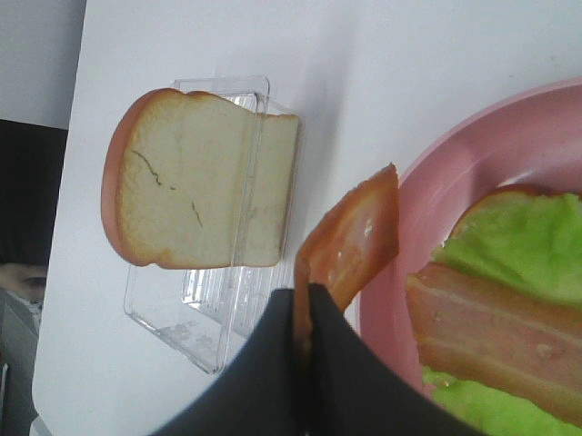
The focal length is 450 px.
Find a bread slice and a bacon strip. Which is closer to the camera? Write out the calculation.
Bread slice: pixel (176, 174), depth ≈ 25.0 cm
Bacon strip: pixel (482, 331), depth ≈ 20.0 cm
Compare the depths: 20.0 < 25.0
Answer: bacon strip
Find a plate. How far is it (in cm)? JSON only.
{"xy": [524, 140], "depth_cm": 20.9}
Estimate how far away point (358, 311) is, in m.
0.24
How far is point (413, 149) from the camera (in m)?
0.27
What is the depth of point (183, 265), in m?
0.26
